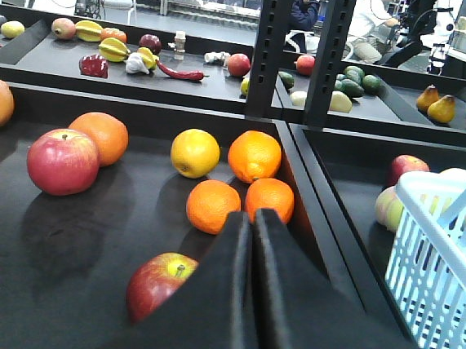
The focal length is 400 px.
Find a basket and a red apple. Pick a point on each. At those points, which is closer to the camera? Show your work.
Basket: at (454, 277), depth ~ 37.3 cm
Red apple: at (64, 156), depth ~ 55.1 cm
Comparison: 37.3 < 55.1
Closer to the camera: basket
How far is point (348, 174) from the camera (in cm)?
83.5
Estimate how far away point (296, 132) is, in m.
0.811
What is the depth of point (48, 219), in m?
0.535
